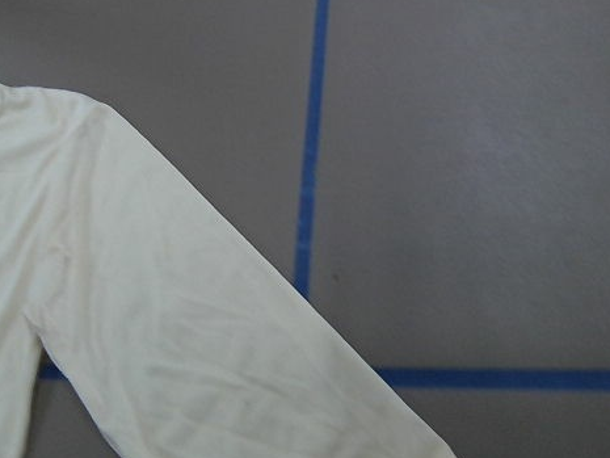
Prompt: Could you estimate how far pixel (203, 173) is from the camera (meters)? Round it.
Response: 0.42 m

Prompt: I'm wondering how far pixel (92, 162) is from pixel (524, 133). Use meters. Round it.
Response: 0.30 m

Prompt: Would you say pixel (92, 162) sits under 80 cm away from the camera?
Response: yes

